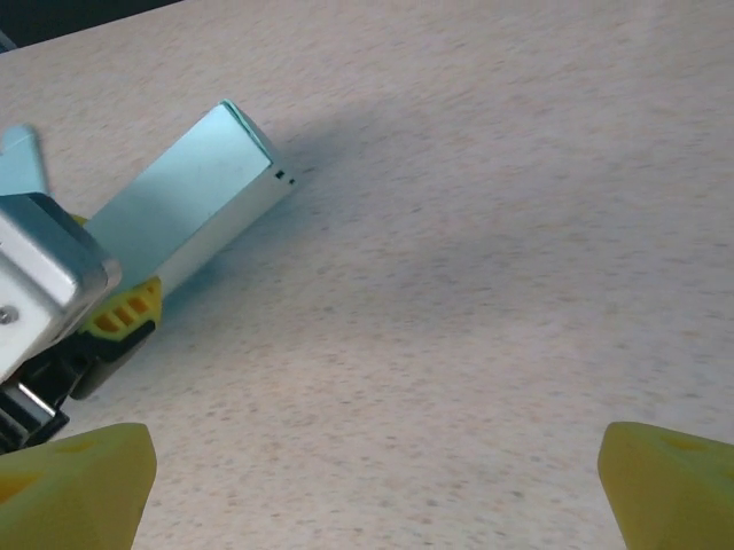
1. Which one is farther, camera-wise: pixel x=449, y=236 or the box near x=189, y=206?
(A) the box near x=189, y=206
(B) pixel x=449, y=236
B
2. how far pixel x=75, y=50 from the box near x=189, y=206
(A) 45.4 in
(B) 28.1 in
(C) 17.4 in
C
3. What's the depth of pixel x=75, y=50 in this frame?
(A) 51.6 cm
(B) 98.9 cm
A
